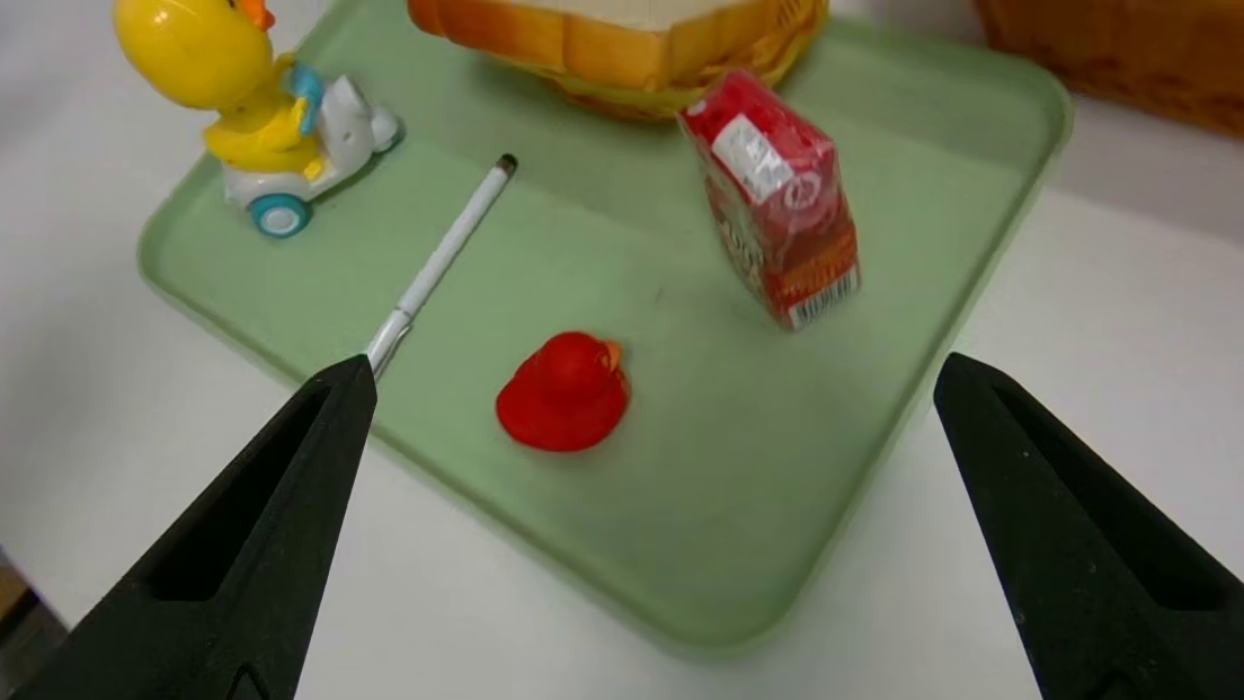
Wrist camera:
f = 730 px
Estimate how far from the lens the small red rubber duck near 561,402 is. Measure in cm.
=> 26.4 centimeters
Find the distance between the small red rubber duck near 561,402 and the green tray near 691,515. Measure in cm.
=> 6.2 centimeters
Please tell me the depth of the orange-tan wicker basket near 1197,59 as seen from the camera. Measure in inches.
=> 9.5 inches
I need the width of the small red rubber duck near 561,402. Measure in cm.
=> 5.1 centimeters
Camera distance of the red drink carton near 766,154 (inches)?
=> 8.1 inches
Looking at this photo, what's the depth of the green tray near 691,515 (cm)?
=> 26.6 centimeters
